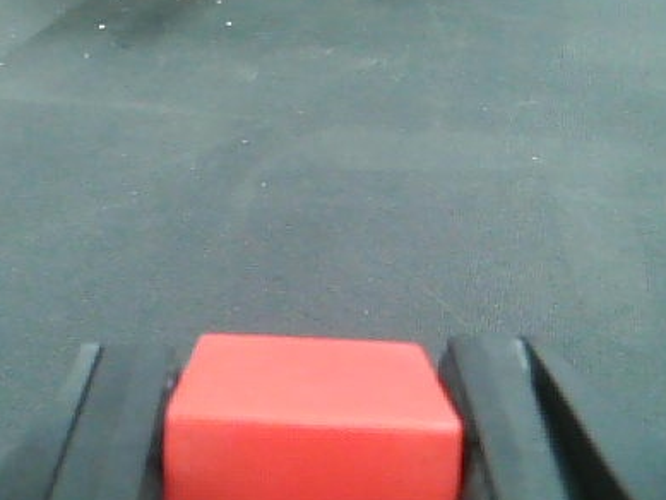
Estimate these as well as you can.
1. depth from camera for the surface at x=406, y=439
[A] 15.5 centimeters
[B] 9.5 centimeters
B
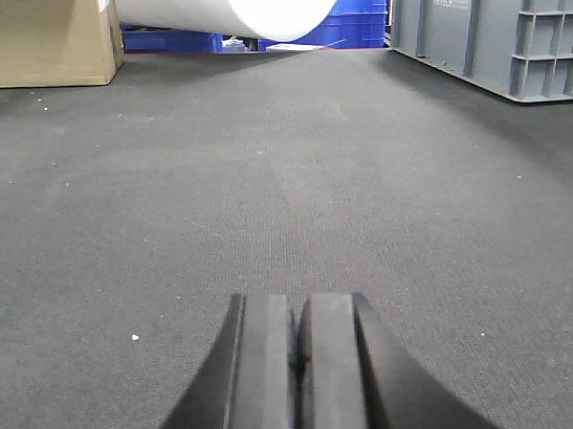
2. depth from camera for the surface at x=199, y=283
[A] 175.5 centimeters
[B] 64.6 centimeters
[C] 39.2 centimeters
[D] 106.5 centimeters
C
